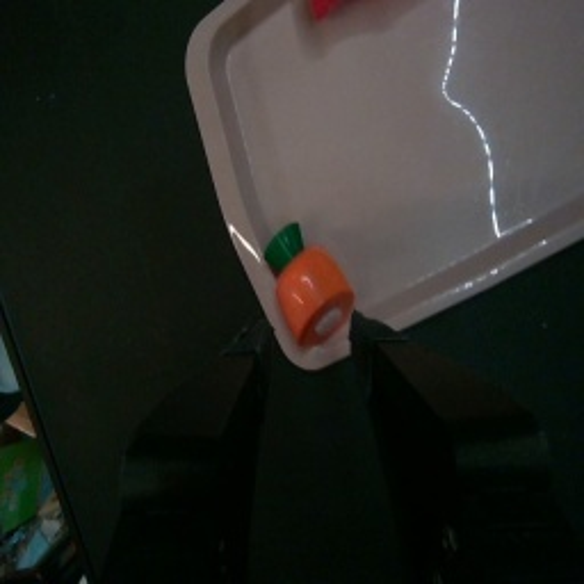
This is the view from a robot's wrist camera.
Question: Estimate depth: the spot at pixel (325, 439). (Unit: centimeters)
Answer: Estimated at 22.0 cm.

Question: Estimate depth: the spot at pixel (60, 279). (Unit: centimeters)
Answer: Estimated at 23.2 cm.

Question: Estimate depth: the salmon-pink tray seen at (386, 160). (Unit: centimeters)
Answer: Estimated at 19.6 cm.

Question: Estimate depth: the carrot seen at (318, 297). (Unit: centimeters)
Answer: Estimated at 17.8 cm.

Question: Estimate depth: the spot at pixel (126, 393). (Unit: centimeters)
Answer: Estimated at 23.5 cm.

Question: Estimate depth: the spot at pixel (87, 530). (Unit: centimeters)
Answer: Estimated at 25.2 cm.

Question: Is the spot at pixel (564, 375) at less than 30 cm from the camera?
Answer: Yes.

